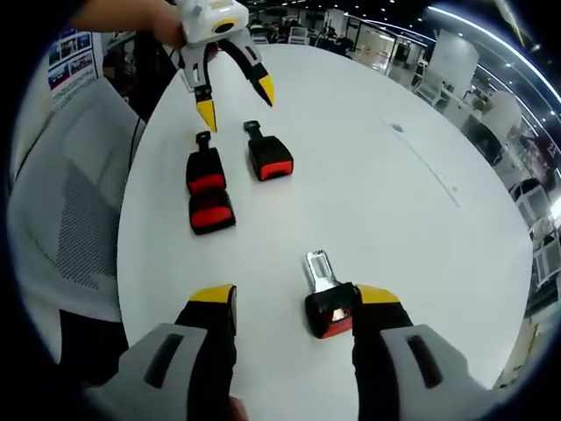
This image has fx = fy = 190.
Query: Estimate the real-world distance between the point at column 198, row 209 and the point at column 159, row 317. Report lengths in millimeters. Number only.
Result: 131
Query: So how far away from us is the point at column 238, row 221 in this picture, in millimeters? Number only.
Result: 219
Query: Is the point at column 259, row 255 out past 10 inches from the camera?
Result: no
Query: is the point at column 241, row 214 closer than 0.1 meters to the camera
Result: no
